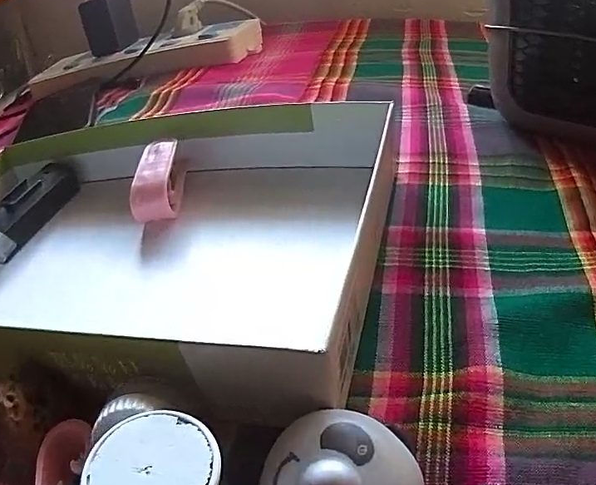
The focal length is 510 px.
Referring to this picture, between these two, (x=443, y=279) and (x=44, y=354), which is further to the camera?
(x=443, y=279)

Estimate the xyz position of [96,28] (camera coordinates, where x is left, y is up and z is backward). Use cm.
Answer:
(21.0, 23.3, -47.5)

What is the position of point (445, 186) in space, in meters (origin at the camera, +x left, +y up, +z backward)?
(-0.067, 0.027, -0.230)

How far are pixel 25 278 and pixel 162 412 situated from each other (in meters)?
0.152

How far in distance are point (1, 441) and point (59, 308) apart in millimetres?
81

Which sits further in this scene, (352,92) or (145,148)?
(352,92)

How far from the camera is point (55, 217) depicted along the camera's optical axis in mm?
267

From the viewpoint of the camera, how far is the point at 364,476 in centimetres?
10.2

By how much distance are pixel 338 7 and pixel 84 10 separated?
27.8 centimetres

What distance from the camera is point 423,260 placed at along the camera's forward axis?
190 mm

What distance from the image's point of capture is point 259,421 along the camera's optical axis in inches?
5.39

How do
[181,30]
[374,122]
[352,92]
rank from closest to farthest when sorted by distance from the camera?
[374,122] < [352,92] < [181,30]

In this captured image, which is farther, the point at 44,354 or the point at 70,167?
the point at 70,167

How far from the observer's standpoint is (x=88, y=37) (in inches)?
19.04

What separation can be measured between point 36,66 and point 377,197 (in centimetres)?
67.1

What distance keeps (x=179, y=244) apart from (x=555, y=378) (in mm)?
159

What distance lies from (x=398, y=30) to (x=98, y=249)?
38.4cm

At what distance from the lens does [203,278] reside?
7.83 inches

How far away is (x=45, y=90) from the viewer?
0.505m

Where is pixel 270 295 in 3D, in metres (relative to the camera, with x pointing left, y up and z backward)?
(0.010, -0.019, -0.184)

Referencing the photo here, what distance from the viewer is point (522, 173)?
0.765 ft

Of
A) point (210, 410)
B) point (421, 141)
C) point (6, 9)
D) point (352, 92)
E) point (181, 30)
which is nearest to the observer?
point (210, 410)

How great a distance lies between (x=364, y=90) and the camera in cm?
33.8
